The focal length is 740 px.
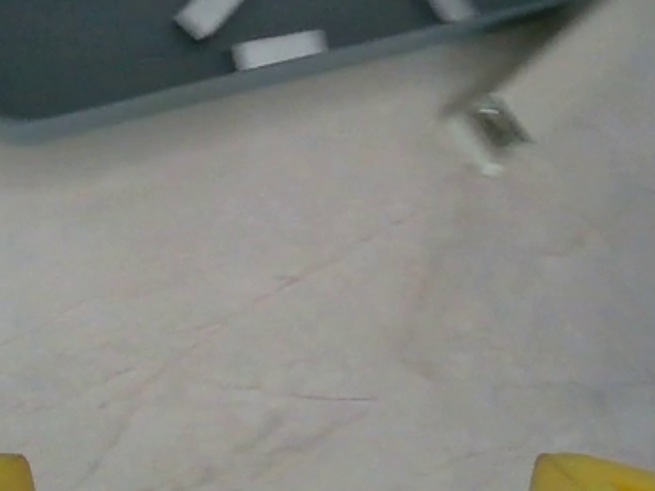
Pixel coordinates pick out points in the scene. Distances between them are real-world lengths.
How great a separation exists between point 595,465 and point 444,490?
194mm

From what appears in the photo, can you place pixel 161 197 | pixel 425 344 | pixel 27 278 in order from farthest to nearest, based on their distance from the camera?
pixel 425 344 > pixel 161 197 > pixel 27 278

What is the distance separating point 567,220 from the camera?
31.2 cm

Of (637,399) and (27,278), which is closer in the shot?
(27,278)

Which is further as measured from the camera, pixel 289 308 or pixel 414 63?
pixel 414 63

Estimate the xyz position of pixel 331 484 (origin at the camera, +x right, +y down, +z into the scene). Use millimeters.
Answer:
(1, 81, 255)

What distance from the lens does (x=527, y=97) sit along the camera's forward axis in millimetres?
272

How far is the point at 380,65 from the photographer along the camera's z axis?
292 mm

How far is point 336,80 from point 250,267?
82 mm

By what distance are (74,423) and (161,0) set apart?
0.485 ft

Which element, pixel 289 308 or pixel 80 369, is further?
pixel 289 308

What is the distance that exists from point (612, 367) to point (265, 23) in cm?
19.3

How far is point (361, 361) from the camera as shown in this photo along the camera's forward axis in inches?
10.52

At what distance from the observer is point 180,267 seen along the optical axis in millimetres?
249

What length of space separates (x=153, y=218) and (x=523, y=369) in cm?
15.1

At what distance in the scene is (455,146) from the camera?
298mm

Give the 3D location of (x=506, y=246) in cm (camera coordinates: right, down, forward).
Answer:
(7.0, 0.0, 29.9)

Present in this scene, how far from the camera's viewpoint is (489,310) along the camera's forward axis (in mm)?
290

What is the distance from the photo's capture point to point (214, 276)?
0.252 meters

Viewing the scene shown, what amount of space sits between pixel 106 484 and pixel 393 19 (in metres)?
0.200

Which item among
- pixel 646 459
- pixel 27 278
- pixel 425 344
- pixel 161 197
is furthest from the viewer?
pixel 646 459

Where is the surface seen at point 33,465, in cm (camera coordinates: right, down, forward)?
(-8.9, 6.7, 22.1)

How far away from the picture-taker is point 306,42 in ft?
0.891
